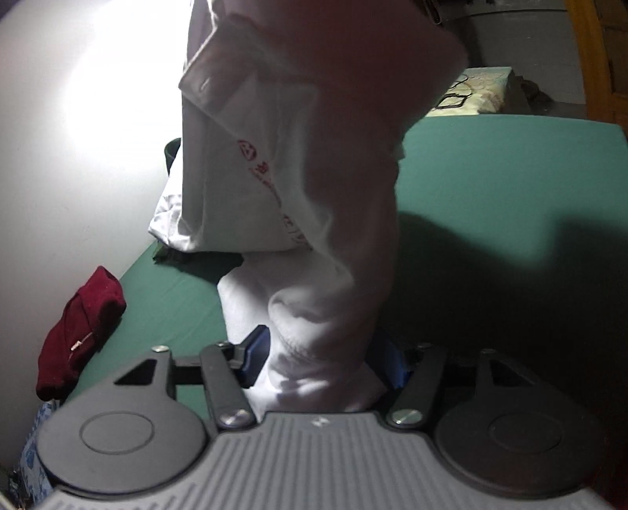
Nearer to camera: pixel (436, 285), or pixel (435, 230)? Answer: Pixel (436, 285).
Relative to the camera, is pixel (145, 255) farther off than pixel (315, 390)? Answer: Yep.
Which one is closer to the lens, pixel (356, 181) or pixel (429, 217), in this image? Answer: Pixel (356, 181).
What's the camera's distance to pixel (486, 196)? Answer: 22.0 cm.
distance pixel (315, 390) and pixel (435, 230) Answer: 15.7 cm.
